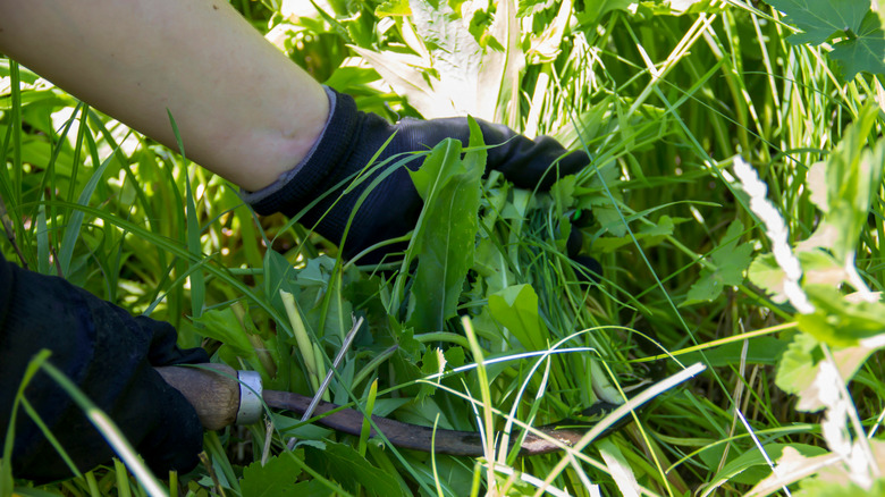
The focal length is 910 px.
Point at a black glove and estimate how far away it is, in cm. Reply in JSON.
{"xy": [398, 187], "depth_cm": 57.9}
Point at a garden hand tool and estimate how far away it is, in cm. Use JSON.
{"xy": [247, 405], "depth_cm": 46.4}
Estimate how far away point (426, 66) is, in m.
0.640
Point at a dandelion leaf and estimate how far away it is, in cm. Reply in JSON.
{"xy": [446, 229], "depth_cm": 50.8}
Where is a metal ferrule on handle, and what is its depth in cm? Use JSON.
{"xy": [249, 397], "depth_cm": 46.5}
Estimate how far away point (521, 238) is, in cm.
55.5
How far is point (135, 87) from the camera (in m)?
0.526
